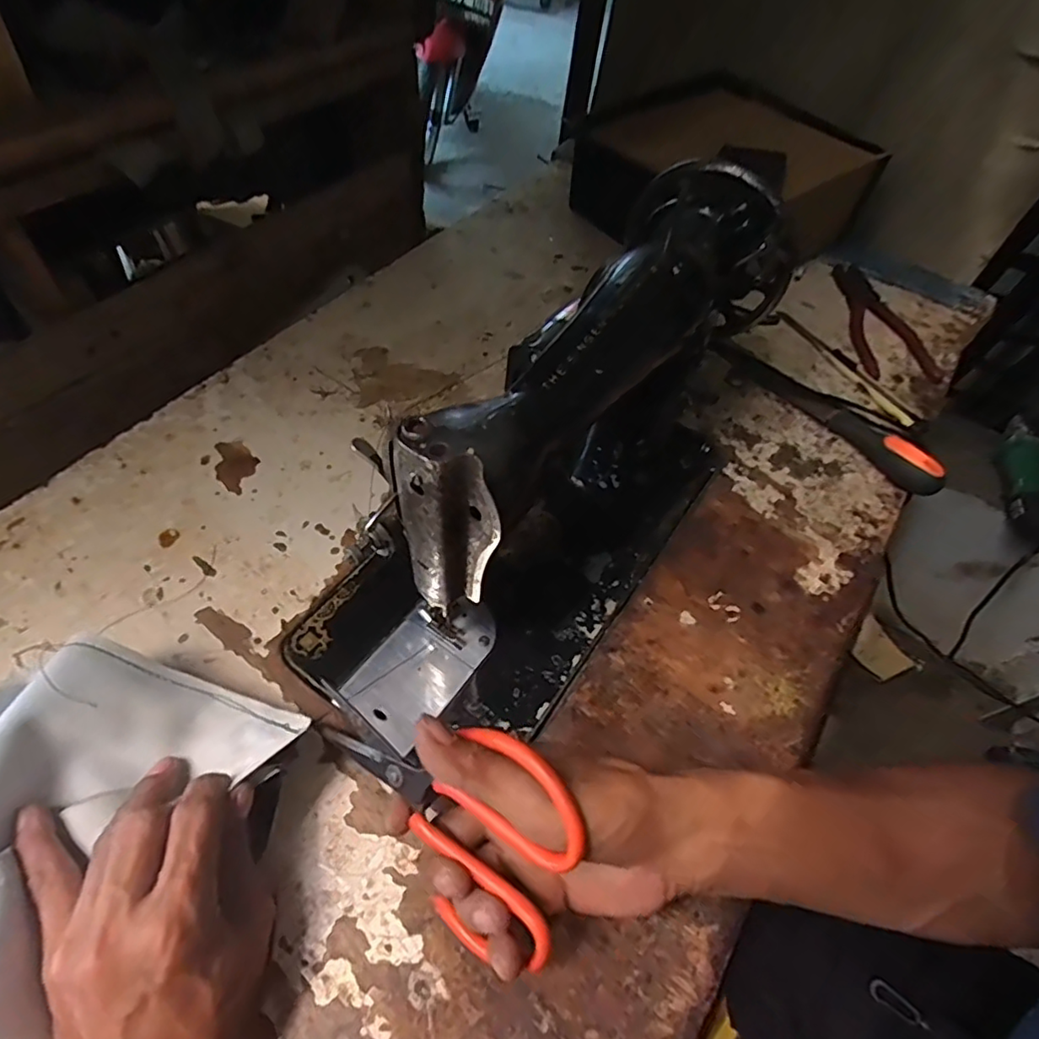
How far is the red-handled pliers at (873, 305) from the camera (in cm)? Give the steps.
Edge pixels: (856, 267), (930, 381)
Physical span parallel to the image plane ~ 15.7 cm
Apparent span = sqrt((930 - 856)**2 + (381 - 267)**2) = 136 px
Focal length ~ 590 px
Distance from the camera = focal length * physical span / apparent span = 590 * 15.7 / 136 = 68.1 cm
